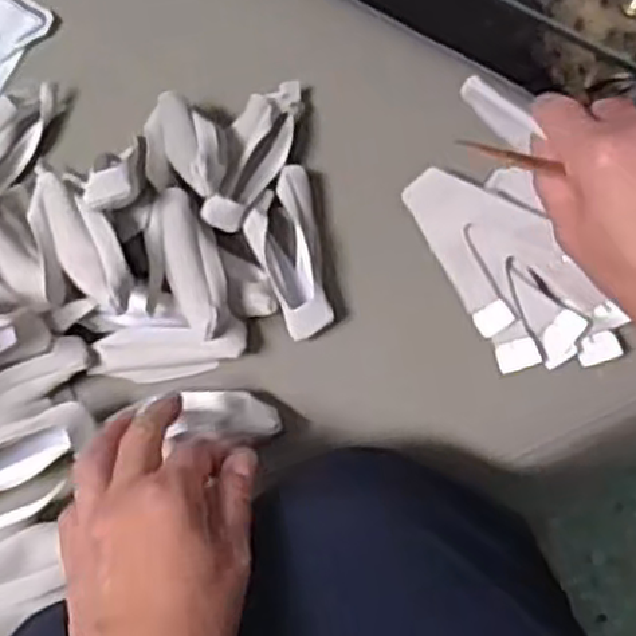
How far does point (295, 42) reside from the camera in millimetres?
662

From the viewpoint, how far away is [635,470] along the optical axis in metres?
0.923

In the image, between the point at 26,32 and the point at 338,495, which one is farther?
the point at 26,32

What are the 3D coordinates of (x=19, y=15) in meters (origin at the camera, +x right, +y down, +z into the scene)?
(-0.203, -0.207, 0.664)

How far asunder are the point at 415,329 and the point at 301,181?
0.111 meters

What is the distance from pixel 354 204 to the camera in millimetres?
614

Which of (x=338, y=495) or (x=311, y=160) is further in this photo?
(x=311, y=160)

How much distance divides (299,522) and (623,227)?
194 mm

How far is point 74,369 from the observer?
55.3cm

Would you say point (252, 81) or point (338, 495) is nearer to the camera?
point (338, 495)

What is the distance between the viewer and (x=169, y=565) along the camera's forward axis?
0.396m

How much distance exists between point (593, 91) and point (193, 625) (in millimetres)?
596

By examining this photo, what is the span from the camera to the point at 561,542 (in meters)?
0.964

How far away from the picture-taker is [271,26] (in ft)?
2.194

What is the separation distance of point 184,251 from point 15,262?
89mm

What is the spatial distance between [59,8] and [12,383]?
0.281 metres

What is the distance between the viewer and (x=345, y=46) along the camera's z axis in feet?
2.158

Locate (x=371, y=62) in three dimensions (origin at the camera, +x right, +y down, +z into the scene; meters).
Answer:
(0.036, -0.174, 0.653)

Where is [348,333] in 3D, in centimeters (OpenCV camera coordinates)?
(1.8, 0.8, 58.2)

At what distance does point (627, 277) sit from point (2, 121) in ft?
1.309

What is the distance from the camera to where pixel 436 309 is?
58.3 cm
